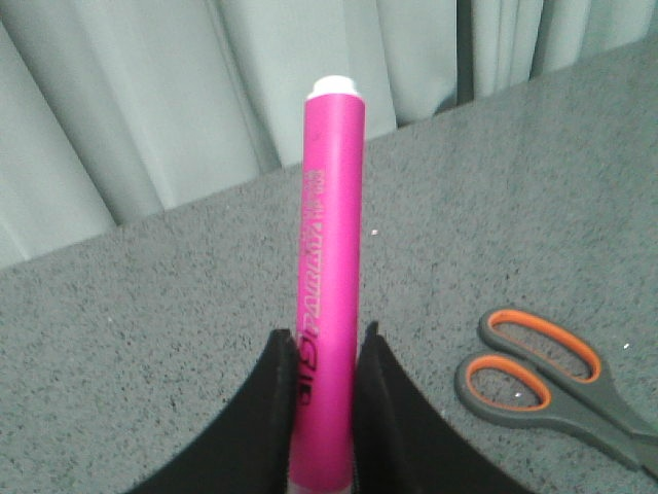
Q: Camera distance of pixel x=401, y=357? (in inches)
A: 12.1 in
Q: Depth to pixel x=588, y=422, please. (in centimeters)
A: 25.7 cm
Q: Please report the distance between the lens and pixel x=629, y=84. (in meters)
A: 0.538 m
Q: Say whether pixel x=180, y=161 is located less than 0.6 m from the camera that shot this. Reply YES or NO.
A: YES
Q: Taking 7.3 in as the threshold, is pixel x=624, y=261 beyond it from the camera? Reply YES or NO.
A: YES
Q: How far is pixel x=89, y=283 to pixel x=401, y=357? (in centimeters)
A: 23.2 cm
